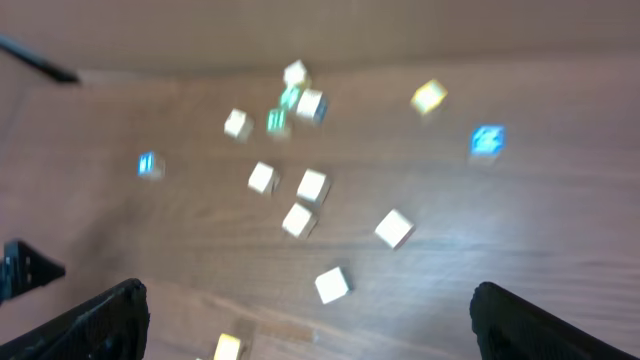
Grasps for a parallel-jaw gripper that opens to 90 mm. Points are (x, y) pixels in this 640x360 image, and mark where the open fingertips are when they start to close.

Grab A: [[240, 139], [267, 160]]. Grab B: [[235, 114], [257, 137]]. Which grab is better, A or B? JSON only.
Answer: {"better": "B", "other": "finger_hits_object"}

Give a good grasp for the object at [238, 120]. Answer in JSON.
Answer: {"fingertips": [[231, 142], [255, 115]]}

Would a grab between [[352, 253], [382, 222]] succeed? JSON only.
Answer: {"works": false, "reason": "finger_hits_object"}

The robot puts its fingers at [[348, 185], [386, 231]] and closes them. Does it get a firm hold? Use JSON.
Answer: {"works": false, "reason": "finger_hits_object"}

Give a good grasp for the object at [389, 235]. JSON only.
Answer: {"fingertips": [[380, 248], [410, 216]]}

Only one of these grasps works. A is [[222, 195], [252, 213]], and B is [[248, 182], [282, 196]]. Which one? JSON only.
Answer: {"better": "B", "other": "misses"}

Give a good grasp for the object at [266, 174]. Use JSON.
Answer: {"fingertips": [[252, 190], [286, 179]]}

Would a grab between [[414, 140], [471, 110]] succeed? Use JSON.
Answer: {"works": false, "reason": "misses"}

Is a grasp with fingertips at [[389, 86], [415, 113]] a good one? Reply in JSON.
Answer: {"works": false, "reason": "finger_hits_object"}

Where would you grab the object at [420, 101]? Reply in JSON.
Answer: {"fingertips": [[414, 92], [442, 121]]}

